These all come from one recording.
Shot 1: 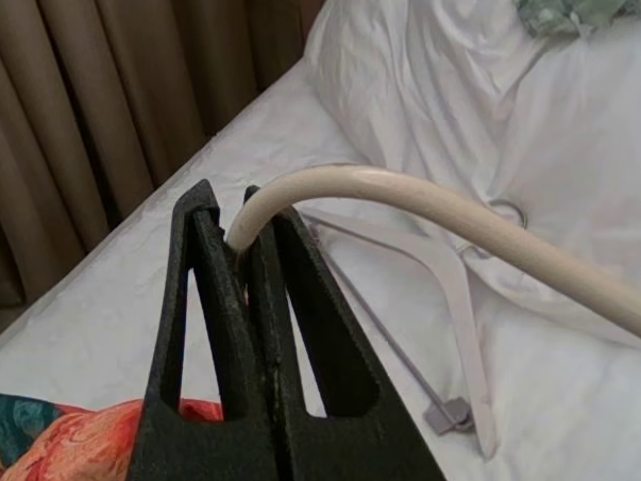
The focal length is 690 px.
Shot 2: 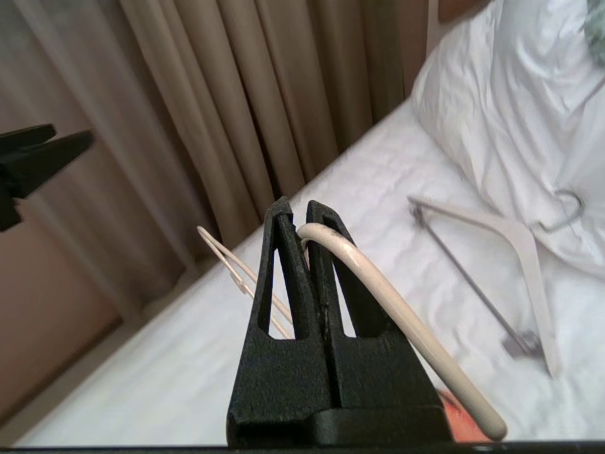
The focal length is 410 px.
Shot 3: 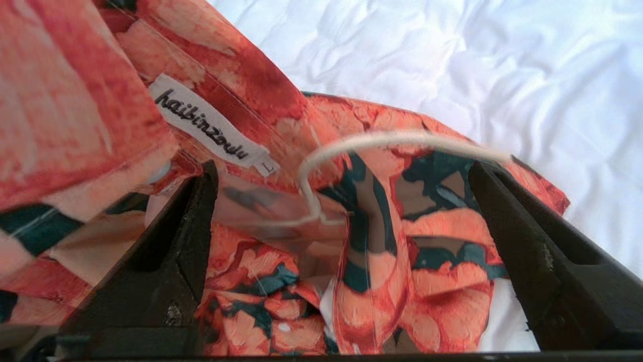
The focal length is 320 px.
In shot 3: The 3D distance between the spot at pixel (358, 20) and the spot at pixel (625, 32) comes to 0.28 metres.
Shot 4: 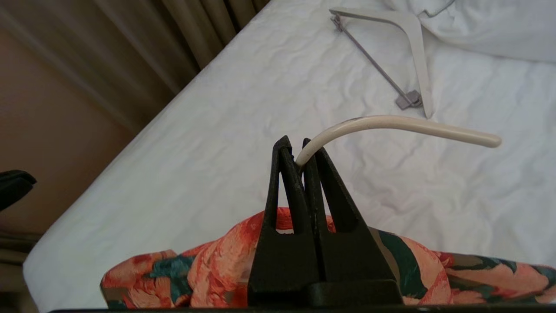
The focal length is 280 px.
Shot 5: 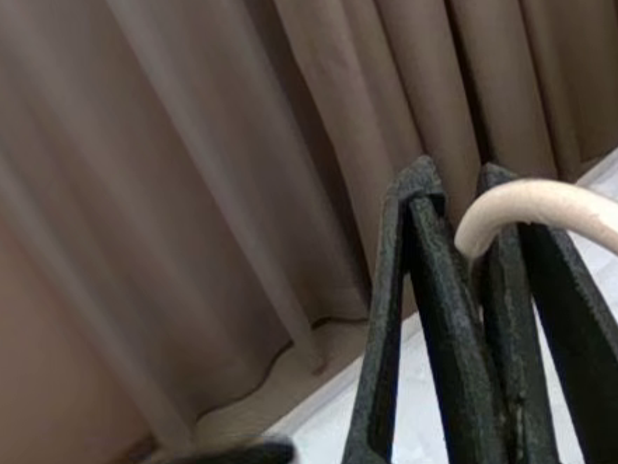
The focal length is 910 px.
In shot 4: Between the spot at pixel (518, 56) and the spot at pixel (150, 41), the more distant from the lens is the spot at pixel (150, 41).
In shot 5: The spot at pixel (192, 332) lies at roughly 1.78 metres from the camera.
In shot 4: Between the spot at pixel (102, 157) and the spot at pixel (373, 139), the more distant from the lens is the spot at pixel (102, 157).
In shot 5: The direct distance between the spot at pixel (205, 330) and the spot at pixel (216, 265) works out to 0.14 metres.
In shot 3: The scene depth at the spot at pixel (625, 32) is 0.31 metres.
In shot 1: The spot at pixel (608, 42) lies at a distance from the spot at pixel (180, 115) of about 1.36 metres.
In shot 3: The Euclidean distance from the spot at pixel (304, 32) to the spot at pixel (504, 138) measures 0.29 metres.
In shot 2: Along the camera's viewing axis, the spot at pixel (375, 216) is 0.97 metres out.
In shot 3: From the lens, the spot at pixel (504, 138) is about 0.34 metres away.
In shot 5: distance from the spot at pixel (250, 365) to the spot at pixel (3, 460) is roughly 0.49 metres
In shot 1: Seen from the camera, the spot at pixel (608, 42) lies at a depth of 0.84 metres.
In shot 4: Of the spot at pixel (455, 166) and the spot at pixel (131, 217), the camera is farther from the spot at pixel (131, 217).
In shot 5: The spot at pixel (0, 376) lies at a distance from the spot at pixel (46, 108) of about 0.50 metres.
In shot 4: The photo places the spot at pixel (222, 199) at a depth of 0.61 metres.
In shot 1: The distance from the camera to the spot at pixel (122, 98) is 1.73 metres.
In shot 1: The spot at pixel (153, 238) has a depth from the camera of 1.09 metres.
